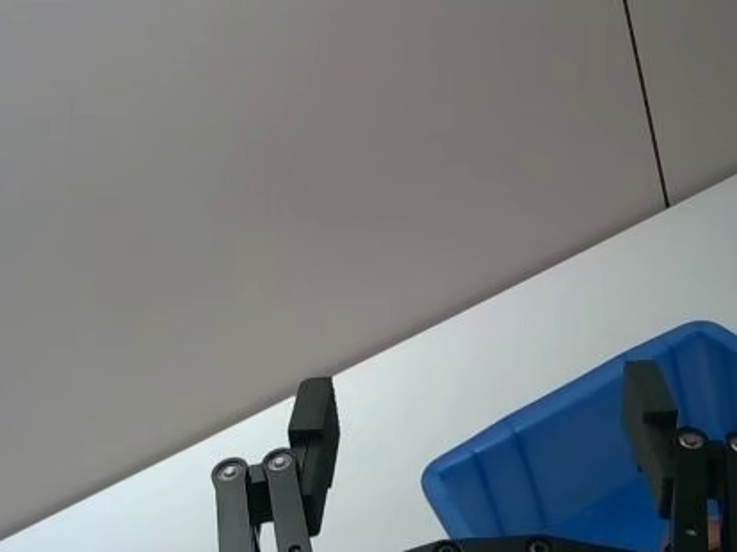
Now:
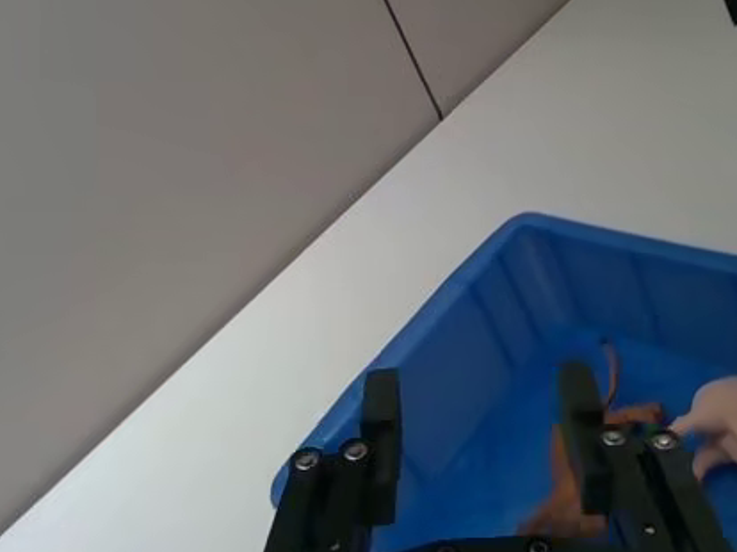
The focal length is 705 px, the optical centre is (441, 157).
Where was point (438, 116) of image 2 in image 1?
[664, 203]
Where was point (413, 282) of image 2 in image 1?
[593, 350]
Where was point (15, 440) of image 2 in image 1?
[248, 364]
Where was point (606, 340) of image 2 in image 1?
out of view
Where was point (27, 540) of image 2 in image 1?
[236, 443]
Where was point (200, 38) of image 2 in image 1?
[470, 87]
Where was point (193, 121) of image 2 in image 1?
[446, 155]
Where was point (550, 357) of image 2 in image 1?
hidden
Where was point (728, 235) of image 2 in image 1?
out of view
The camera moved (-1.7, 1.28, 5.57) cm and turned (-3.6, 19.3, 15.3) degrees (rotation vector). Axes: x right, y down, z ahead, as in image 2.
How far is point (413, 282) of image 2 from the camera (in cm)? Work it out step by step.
Same point in image 1: (593, 350)
Lens distortion: small
With the camera's turn undone = (593, 350) rotated by (3.6, -19.3, -15.3) degrees = (393, 285)
Disparity in x = 393 - 413 = -20 px
Pixels from centre = 393 - 441 = -48 px
Depth = (focal length × move right - pixels from centre × move ahead) / disparity = (705 × (-1.7) - (-48) × 5.57) / (-20) = (-1198.5 - (-267.36)) / (-20) = -931.14 / (-20) = 46.6 cm
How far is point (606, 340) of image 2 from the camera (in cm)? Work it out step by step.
Same point in image 1: out of view, so can't triangulate
Depth ≈ 35.2 cm
